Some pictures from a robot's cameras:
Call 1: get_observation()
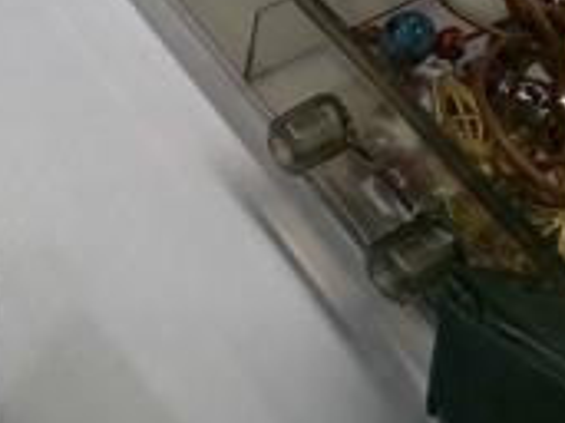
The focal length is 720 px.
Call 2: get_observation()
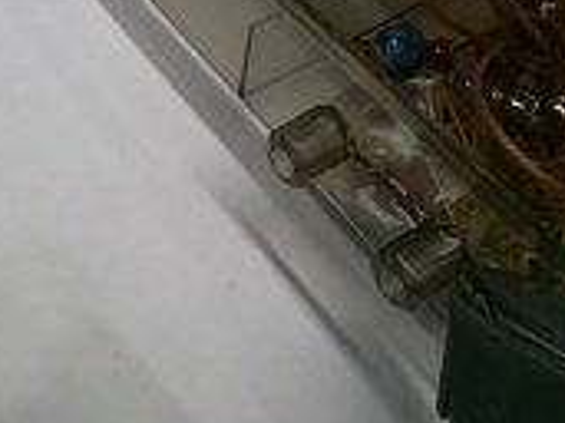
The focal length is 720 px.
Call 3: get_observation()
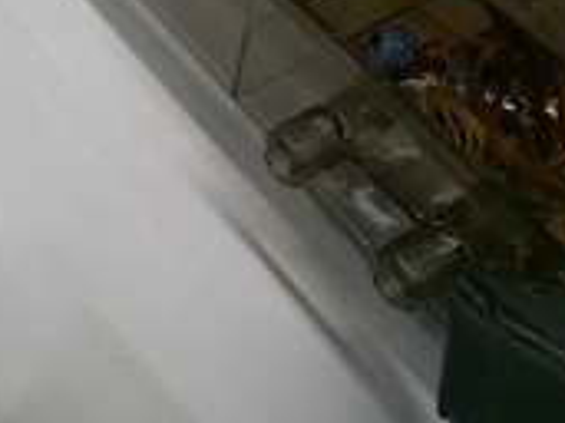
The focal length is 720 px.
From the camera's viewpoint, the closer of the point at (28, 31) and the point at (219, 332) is the point at (219, 332).
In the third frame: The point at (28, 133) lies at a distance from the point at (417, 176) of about 75 mm.
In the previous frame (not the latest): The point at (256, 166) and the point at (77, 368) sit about 50 mm from each other.
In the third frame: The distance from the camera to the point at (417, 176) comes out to 98 mm.
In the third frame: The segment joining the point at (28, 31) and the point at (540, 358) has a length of 116 mm.
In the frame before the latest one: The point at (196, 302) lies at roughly 119 mm from the camera.
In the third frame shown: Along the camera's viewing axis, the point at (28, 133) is 133 mm out.
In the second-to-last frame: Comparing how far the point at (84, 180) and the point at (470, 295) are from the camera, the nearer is the point at (470, 295).
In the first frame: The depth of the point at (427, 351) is 116 mm.
